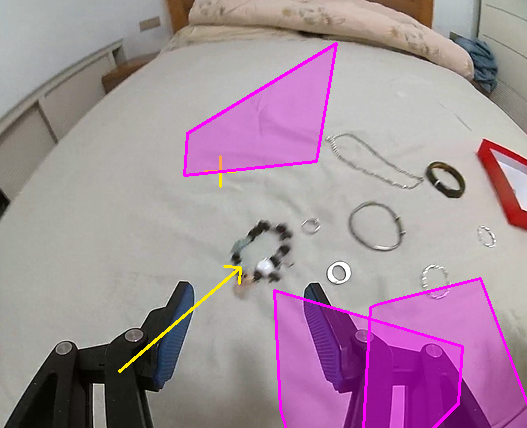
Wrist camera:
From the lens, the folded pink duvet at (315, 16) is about 35.1 inches away.
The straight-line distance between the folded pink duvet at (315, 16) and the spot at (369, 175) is 42.3 inches.
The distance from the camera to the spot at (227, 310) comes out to 8.1 inches.
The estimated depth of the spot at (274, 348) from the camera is 7.2 inches.
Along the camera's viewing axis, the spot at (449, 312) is 7.2 inches out.
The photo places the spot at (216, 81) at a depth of 23.0 inches.
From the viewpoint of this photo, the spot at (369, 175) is 12.3 inches away.
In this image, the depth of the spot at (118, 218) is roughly 11.1 inches.
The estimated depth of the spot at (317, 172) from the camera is 12.5 inches.
